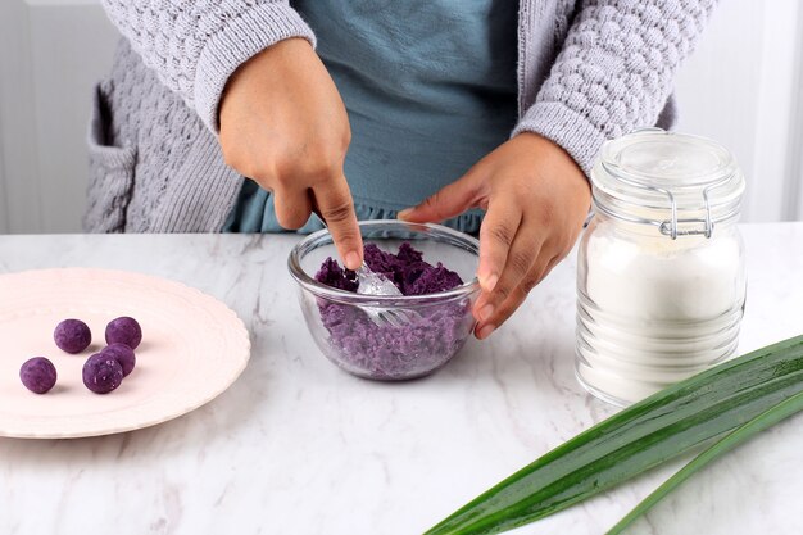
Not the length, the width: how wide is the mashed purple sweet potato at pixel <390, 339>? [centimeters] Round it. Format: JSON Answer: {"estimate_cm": 10}
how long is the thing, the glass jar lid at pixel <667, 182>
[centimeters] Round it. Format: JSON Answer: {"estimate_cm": 10}
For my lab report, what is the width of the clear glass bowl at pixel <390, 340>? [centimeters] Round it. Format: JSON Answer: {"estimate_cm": 12}
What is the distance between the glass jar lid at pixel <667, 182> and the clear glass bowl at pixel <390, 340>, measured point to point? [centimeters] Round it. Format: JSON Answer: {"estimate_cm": 22}
